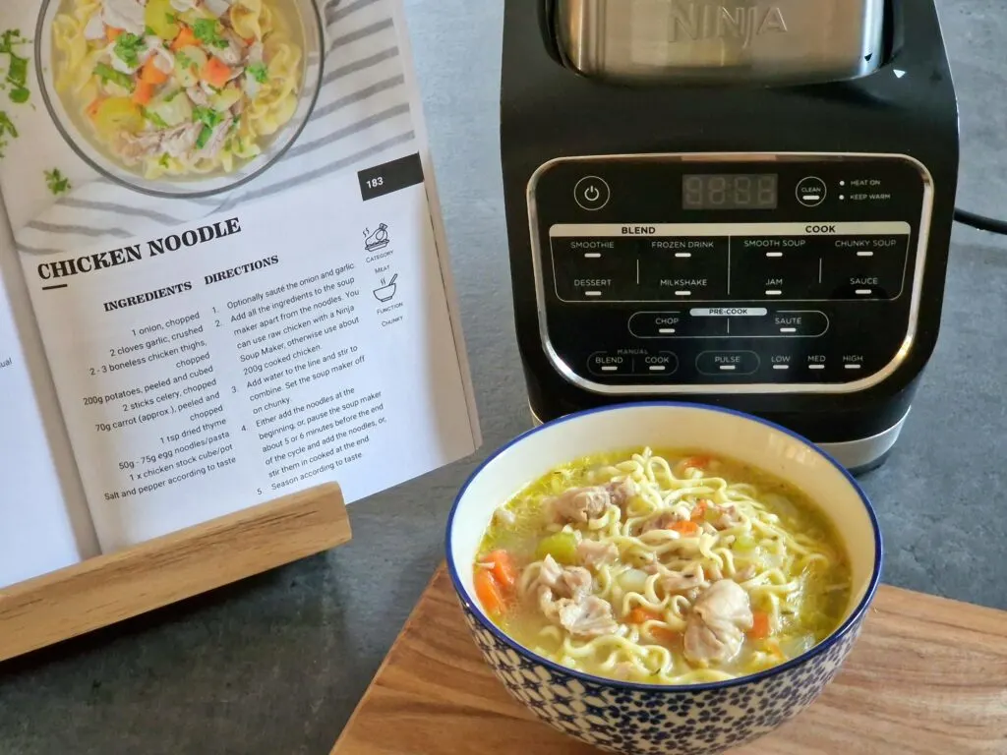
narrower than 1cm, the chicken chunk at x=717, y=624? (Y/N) N
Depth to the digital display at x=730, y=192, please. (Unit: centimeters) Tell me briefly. The digital display at x=730, y=192 is at a depth of 70.2cm.
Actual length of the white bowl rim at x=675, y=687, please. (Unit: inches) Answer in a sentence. At full length, the white bowl rim at x=675, y=687 measures close to 5.9in.
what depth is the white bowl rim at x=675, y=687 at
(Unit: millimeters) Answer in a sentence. Looking through the camera, the white bowl rim at x=675, y=687 is about 572mm away.
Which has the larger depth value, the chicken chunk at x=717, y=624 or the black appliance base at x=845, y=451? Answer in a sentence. In this photo, of the chicken chunk at x=717, y=624 and the black appliance base at x=845, y=451, the more distant one is the black appliance base.
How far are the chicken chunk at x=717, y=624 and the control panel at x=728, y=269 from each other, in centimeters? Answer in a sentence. From the chicken chunk at x=717, y=624 to the control panel at x=728, y=269 it is 16.8cm.
